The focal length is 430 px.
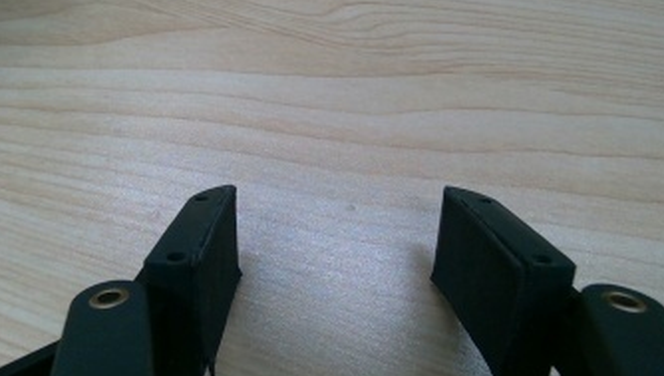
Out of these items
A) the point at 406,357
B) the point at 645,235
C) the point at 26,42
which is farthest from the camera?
the point at 26,42

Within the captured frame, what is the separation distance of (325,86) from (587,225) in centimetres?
8.8

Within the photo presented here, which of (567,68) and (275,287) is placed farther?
(567,68)

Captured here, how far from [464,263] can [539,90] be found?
9.2cm

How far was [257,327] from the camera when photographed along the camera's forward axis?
10.1 cm

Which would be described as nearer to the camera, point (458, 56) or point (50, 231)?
point (50, 231)

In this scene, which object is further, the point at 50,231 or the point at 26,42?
the point at 26,42

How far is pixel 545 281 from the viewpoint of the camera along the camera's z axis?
6.8 cm

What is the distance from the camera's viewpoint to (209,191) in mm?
92

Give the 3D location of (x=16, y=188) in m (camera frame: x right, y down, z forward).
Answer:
(-0.090, 0.000, 0.116)

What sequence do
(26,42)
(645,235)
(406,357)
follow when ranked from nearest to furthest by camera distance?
1. (406,357)
2. (645,235)
3. (26,42)

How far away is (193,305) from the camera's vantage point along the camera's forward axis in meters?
0.067

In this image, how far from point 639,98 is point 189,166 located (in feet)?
0.489

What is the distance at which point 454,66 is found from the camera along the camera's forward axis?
0.154 m

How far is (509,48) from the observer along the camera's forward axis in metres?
0.160

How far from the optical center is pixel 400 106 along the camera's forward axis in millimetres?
142

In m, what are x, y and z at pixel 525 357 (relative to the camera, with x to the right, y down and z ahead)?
(0.032, 0.028, 0.073)

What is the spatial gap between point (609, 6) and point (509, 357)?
0.540 feet

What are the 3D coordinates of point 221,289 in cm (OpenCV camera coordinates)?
(-2.1, 1.9, 8.1)

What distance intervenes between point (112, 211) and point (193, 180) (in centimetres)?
2.4

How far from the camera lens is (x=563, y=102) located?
14.8 cm

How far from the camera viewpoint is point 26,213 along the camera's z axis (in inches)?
4.41

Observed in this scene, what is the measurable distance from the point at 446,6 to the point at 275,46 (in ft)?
0.228
